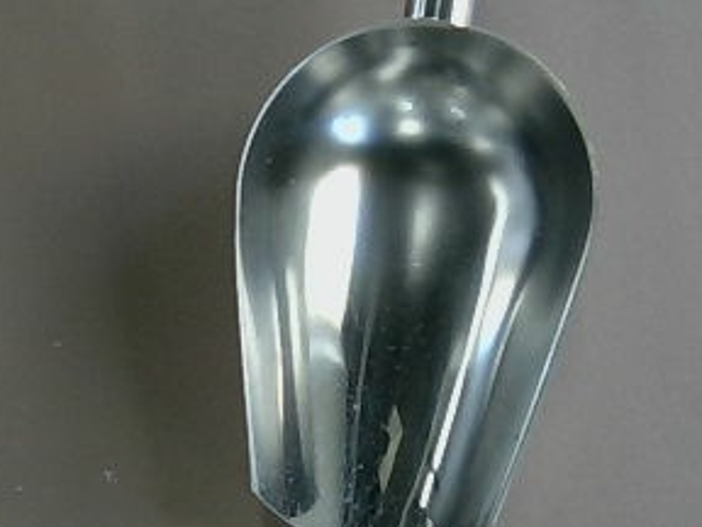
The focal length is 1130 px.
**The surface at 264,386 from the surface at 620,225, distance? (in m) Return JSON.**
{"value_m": 0.120}

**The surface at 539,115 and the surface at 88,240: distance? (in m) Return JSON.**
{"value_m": 0.136}

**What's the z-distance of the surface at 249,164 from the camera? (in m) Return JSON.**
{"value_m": 0.304}

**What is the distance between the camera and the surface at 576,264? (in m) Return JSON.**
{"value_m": 0.309}

